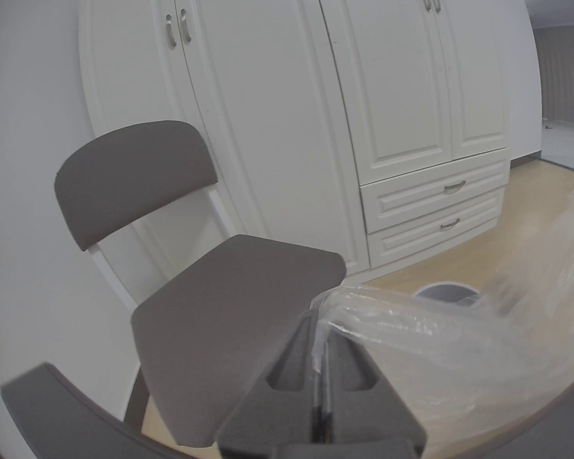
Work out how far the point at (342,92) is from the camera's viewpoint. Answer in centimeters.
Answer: 46.8 cm
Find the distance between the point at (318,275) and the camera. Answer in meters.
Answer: 0.341 m
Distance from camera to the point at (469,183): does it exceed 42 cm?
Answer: yes
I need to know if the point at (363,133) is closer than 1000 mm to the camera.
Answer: yes
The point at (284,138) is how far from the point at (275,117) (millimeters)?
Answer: 64 mm
